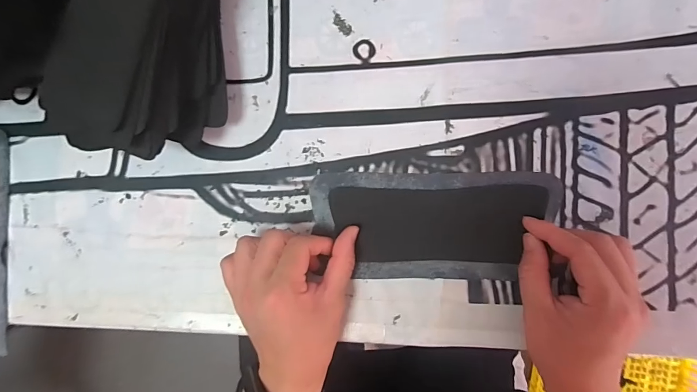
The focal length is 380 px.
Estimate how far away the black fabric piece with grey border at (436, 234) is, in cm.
34.5
